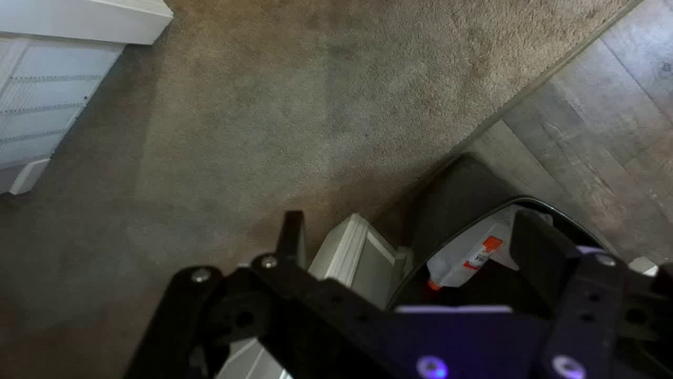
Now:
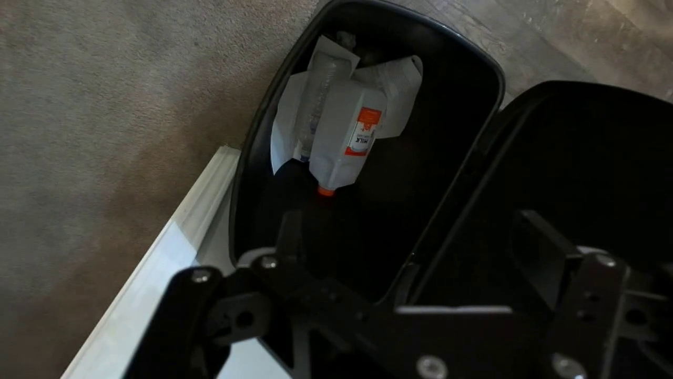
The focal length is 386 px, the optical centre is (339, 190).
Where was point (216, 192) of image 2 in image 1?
[352, 259]
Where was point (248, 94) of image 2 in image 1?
[390, 182]
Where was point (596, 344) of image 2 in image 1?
on the gripper
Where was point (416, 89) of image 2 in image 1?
hidden
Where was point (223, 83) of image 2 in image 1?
[374, 168]
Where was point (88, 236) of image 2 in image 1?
[227, 244]
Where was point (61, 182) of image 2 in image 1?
[227, 200]
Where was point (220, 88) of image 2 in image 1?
[370, 171]
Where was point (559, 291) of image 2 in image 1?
on the gripper
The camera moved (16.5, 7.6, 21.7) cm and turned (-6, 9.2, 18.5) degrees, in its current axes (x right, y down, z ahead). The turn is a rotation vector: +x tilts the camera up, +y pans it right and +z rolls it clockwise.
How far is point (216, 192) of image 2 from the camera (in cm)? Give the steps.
Same point in image 1: (352, 259)
Lens distortion: small
Without the rotation = (352, 259) rotated by (6, -9.2, -18.5) degrees = (306, 221)
Shift in x = 306 − 216 = 90 px
Pixels from centre = 306 − 339 = -33 px
Depth = (focal length × move right − pixels from centre × move ahead) ÷ shift = (386 × 16.5 − (-33) × 21.7) ÷ 90 = (6369 − (-716.1)) ÷ 90 = 7085.1 ÷ 90 = 78.7 cm
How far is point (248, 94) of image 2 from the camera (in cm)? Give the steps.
Same point in image 1: (390, 182)
Lens distortion: small
Without the rotation = (390, 182) rotated by (6, -9.2, -18.5) degrees = (317, 136)
Shift in x = 317 − 248 = 69 px
Pixels from centre = 317 − 339 = -22 px
Depth = (focal length × move right − pixels from centre × move ahead) ÷ shift = (386 × 16.5 − (-22) × 21.7) ÷ 69 = (6369 − (-477.4)) ÷ 69 = 6846.4 ÷ 69 = 99.2 cm
